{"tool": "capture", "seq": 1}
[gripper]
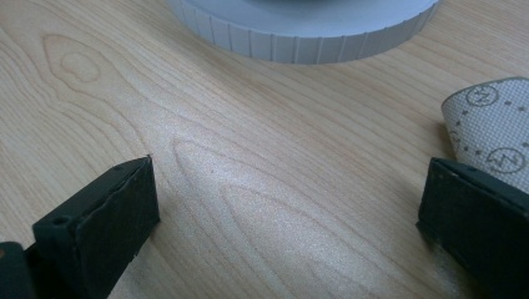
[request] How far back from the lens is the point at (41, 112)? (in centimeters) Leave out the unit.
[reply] 11.5
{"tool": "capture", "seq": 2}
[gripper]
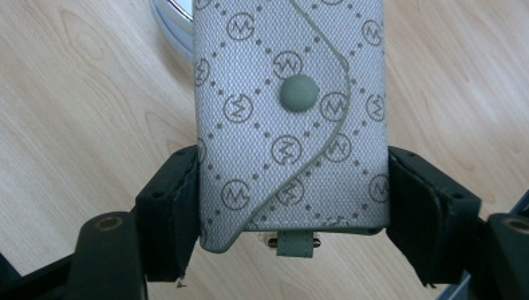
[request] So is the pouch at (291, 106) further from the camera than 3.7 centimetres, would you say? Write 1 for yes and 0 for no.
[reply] 1
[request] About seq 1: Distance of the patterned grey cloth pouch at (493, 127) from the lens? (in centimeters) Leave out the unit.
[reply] 8.5
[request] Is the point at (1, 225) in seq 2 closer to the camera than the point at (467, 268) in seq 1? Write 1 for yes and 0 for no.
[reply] 0
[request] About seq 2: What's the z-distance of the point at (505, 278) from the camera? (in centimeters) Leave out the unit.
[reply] 5.3
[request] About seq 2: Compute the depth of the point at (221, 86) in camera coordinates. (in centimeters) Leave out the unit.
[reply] 8.1
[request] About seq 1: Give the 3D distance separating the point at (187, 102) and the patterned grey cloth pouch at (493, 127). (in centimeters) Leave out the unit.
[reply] 11.1
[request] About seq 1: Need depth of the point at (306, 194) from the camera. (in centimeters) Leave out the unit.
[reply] 9.8
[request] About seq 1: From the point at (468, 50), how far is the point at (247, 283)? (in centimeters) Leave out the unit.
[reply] 14.5
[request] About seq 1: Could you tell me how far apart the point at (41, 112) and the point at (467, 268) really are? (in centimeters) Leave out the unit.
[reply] 16.1
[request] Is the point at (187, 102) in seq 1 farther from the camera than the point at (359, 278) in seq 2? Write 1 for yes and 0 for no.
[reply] 0
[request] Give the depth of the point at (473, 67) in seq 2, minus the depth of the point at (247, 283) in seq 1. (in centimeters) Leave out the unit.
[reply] 22.0
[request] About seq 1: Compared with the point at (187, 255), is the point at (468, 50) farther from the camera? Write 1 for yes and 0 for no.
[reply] 1
